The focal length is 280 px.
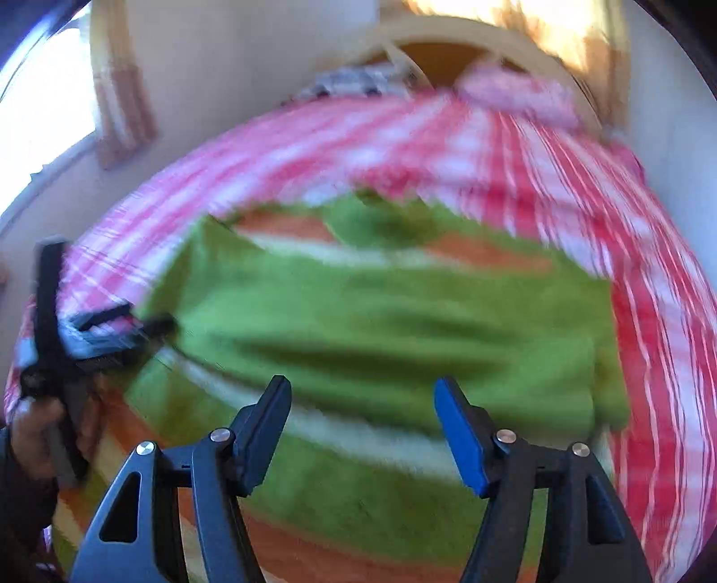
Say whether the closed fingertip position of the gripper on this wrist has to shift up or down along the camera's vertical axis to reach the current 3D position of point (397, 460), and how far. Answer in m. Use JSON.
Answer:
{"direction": "down", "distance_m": 0.040}

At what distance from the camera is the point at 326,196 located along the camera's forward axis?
1.134ft

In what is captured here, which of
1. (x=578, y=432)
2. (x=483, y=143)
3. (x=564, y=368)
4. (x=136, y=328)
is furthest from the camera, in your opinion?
(x=483, y=143)

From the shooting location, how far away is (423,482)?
11.3cm

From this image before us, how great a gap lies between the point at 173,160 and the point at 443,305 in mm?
1823

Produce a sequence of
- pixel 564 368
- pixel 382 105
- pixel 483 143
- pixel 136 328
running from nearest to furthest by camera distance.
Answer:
pixel 564 368
pixel 136 328
pixel 483 143
pixel 382 105

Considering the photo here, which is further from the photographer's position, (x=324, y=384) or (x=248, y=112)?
(x=248, y=112)

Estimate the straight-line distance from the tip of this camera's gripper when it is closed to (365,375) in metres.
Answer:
0.018

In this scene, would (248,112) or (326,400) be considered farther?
(248,112)

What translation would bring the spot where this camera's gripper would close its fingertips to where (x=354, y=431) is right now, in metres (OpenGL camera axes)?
(-0.004, -0.028, -0.005)

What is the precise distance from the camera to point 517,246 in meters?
0.235

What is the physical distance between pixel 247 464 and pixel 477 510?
0.364ft

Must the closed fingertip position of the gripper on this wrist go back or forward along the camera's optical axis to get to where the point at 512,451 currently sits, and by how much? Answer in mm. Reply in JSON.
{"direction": "back", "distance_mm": 67}

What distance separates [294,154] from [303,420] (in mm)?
537

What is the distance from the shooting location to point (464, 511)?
100mm

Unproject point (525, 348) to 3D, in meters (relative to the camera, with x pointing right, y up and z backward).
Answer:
(0.108, -0.026, -0.156)

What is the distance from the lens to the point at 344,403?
139 millimetres

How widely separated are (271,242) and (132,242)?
33.9 centimetres

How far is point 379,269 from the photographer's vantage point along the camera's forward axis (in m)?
0.214

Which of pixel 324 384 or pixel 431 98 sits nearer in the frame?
pixel 324 384

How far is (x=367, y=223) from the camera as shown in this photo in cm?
25.6

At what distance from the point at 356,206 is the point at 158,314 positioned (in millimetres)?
221

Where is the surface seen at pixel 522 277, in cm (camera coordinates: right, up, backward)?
(13.6, 2.6, -20.1)

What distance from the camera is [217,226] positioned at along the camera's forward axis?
273 mm

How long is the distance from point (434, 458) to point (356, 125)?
782 mm

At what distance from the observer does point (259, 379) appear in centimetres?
15.4

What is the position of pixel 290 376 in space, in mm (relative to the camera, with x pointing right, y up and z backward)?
(-40, -39, -151)
